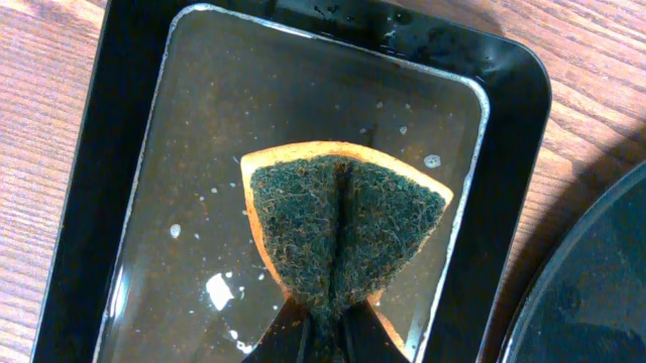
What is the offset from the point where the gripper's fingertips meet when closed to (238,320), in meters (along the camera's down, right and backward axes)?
(0.041, -0.046, -0.081)

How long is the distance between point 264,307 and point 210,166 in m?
0.080

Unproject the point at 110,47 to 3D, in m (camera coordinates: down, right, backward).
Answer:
(-0.053, -0.084, -0.127)

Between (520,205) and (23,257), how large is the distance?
245mm

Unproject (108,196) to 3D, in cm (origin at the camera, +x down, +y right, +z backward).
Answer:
(0.6, -10.0, -14.9)

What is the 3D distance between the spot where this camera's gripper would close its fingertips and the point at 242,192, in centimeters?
9.2

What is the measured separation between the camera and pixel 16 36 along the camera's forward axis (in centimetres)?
16.1

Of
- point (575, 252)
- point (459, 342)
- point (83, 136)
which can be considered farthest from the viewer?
point (575, 252)

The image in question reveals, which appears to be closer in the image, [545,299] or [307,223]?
[307,223]

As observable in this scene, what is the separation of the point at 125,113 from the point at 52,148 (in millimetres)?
55

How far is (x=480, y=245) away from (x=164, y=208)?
0.530 ft

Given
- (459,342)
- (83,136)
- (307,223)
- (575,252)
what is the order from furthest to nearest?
(575,252), (459,342), (83,136), (307,223)

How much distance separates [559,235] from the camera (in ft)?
0.630

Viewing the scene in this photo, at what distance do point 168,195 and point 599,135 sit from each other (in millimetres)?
244

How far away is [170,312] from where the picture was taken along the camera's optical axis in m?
0.173

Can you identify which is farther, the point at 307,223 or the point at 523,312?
the point at 523,312

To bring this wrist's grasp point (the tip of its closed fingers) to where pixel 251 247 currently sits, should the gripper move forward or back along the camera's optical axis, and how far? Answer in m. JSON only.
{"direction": "forward", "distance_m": 0.079}

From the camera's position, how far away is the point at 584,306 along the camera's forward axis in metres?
0.190

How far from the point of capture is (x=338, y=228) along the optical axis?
83 millimetres

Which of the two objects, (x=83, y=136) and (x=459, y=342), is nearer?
(x=83, y=136)

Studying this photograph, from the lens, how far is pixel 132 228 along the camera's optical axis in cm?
16.7

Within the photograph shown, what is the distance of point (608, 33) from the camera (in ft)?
0.607

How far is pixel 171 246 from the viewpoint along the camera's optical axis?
170mm

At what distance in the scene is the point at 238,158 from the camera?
170 millimetres

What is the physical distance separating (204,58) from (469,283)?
17.5 centimetres

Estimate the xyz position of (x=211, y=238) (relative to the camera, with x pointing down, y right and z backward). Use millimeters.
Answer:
(30, -60, -172)

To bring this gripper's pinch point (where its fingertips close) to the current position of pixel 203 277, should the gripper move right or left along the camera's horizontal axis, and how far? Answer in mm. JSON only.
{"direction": "left", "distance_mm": 64}
